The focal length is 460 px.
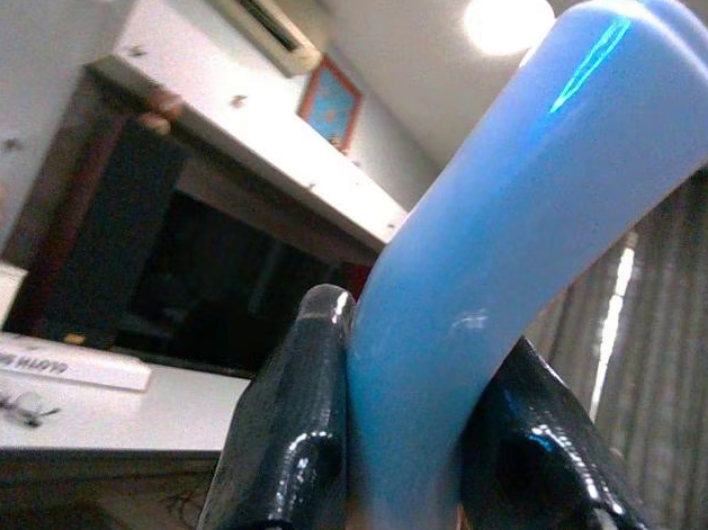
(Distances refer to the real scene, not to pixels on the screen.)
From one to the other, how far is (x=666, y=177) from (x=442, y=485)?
0.176ft

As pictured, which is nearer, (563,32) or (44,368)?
(563,32)

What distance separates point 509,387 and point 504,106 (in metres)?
0.039

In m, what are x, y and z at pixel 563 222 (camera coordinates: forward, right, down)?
(0.059, 0.027, -0.006)

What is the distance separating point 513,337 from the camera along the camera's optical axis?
0.208 feet

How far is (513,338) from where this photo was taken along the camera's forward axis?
0.064 metres

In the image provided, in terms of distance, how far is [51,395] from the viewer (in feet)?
2.783

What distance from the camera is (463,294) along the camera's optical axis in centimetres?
6.1

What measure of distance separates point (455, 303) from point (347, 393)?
22 mm

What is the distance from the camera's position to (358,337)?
2.75 inches

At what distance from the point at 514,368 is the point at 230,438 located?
41 mm

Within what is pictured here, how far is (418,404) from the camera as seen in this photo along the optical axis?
2.52 inches

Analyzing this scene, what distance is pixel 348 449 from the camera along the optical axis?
0.067m

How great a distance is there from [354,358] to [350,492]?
0.020 metres

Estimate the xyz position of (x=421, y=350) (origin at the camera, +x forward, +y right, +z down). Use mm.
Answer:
(63, 9, 12)

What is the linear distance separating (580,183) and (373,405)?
0.041 m

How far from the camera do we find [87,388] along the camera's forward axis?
934 mm

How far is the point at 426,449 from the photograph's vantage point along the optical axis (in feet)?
0.215

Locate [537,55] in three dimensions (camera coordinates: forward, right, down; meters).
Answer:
(0.065, 0.026, -0.030)

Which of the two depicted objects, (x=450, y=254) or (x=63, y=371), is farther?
(x=63, y=371)
